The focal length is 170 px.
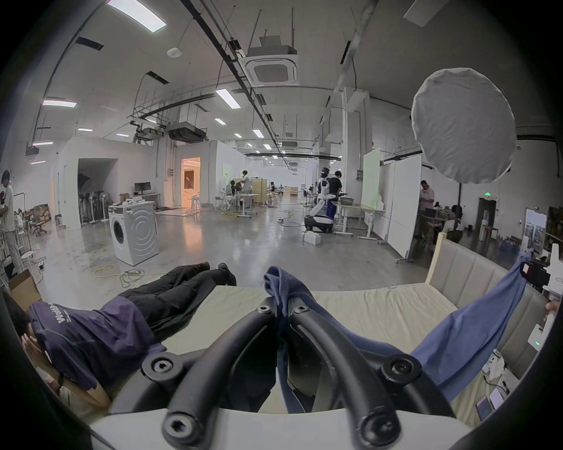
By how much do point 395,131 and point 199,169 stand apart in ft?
27.468

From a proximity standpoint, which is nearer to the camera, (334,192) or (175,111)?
(334,192)

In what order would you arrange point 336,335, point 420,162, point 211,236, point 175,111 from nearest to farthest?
1. point 336,335
2. point 420,162
3. point 211,236
4. point 175,111

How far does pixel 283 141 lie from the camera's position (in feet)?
22.965

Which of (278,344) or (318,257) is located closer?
(278,344)

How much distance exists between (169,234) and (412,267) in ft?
16.191

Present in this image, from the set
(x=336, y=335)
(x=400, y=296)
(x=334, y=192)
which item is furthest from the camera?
(x=334, y=192)

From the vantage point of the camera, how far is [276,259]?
2521 millimetres

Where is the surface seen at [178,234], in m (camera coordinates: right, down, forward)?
(-2.367, 0.204, 3.348)

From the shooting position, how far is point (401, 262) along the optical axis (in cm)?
235.7

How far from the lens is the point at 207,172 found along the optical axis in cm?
636.7

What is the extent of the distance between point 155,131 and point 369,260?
8374 mm

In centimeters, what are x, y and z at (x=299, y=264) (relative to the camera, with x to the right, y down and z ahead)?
(25.7, 56.0, 234.0)

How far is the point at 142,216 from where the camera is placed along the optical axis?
1.821 meters

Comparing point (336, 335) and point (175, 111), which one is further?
point (175, 111)

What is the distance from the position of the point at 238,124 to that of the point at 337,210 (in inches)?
221.18

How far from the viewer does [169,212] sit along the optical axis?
561.8 cm

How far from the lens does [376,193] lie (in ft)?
11.034

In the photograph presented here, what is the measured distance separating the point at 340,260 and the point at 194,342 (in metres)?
2.339

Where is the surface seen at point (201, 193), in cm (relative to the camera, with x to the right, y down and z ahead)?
(-342.1, -136.5, 649.9)

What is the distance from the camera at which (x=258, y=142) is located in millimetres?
7039

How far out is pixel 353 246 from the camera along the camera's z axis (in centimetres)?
312.8

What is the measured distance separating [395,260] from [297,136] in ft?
22.693
